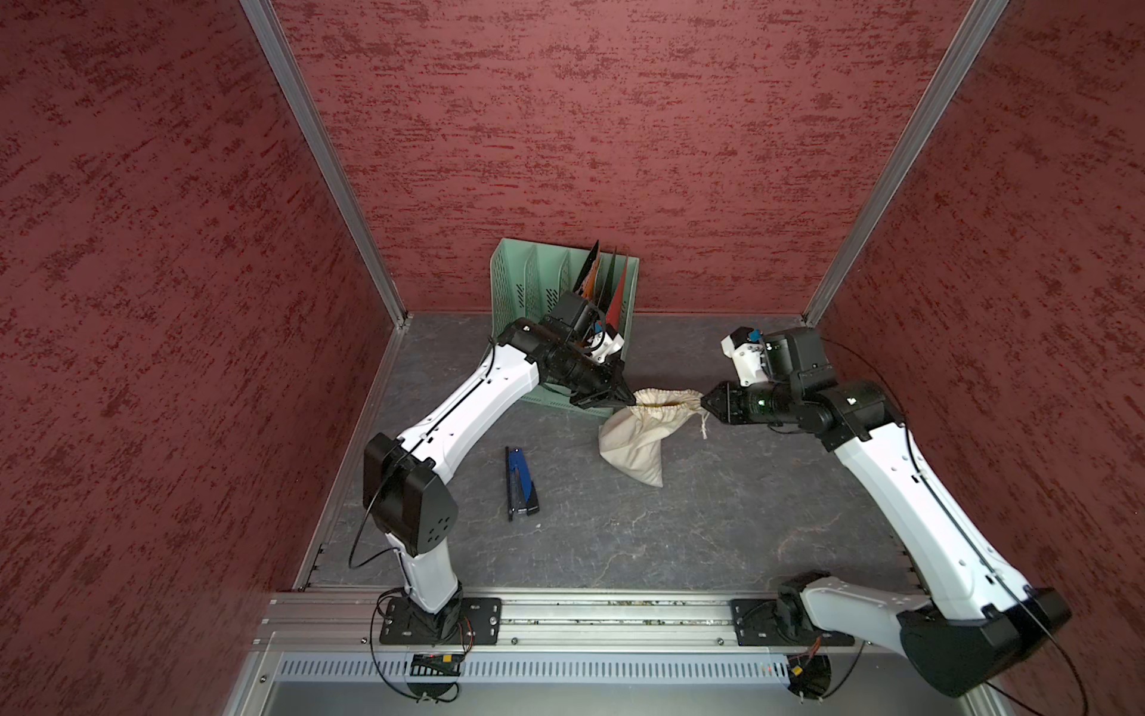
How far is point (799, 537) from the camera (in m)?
0.85
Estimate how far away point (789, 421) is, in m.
0.58
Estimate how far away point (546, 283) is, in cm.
107.5
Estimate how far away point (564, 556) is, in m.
0.83
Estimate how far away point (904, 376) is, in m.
0.91
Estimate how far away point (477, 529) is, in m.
0.86
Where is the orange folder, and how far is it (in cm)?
(588, 286), 85.0 cm
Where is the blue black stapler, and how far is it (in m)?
(521, 493), 0.883 m
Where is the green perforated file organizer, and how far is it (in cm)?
(516, 284), 110.7 cm
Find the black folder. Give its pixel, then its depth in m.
(576, 289), 0.849 m
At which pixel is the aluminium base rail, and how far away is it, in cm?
(650, 622), 76.8 cm
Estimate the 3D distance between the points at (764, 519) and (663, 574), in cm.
24.2
